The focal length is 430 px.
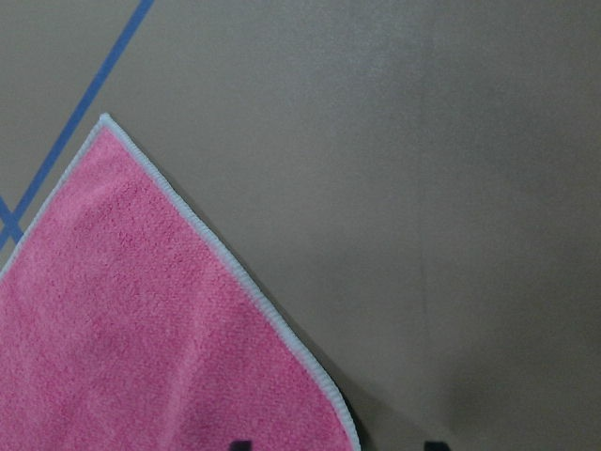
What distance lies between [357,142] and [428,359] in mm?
96

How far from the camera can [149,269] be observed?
234 mm

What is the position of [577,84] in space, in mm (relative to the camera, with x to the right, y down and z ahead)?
(101, -51, 158)

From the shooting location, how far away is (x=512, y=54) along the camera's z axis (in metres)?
0.169

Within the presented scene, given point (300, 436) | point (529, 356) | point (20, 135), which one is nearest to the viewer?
point (529, 356)

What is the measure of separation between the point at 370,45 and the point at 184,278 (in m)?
0.145

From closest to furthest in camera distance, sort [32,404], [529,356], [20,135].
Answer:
[529,356]
[32,404]
[20,135]

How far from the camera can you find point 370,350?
0.180m

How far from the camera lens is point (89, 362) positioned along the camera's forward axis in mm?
244

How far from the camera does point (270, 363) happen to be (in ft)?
0.641

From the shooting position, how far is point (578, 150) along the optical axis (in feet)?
0.510

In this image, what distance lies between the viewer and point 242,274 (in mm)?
208

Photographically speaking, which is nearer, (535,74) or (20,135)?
(535,74)

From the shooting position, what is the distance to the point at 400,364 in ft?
0.573

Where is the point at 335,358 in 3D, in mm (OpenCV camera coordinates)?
(15, 58, 186)

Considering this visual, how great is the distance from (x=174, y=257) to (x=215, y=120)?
7.6cm

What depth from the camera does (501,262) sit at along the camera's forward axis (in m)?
0.162

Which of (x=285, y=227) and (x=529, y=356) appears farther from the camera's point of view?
(x=285, y=227)

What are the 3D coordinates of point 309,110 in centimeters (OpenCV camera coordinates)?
(0.4, -5.4, 20.7)

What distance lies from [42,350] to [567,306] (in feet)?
0.917

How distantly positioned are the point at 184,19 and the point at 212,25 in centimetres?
2.3

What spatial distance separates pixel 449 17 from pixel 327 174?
0.273ft

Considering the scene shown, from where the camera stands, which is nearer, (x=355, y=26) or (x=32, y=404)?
(x=355, y=26)
